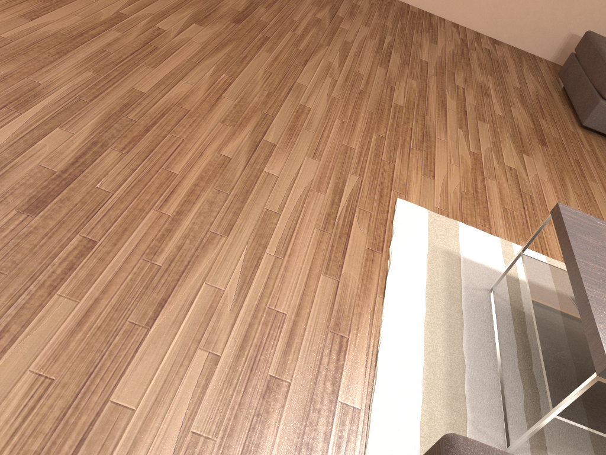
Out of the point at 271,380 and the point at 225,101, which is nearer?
the point at 271,380

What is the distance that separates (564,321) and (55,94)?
2561mm

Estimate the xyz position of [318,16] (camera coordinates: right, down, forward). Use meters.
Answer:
(0.14, -1.89, 4.72)

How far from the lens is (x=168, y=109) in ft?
9.32

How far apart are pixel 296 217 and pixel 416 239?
0.63 meters

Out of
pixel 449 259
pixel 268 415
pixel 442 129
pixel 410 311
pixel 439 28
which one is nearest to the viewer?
pixel 268 415

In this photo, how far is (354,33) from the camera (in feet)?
15.4

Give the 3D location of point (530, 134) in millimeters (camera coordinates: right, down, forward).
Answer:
(1816, -744, 4188)

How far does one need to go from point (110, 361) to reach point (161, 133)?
135 centimetres

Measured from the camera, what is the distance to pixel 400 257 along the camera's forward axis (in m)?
2.49

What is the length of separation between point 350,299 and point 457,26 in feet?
15.7

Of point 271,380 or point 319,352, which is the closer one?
point 271,380

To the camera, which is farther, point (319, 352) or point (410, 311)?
point (410, 311)

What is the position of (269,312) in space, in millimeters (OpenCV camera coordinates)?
(-128, 325, 2009)

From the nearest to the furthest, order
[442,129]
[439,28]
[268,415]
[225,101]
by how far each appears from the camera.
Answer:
[268,415]
[225,101]
[442,129]
[439,28]

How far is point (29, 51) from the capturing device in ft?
9.36

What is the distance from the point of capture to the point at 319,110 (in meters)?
3.38

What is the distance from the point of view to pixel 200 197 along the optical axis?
7.83 ft

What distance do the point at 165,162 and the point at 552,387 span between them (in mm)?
1870

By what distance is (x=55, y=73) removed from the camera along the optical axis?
2769mm

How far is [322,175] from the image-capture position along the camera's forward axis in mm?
2830

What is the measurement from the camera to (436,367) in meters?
2.05

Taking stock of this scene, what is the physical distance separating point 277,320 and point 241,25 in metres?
2.82
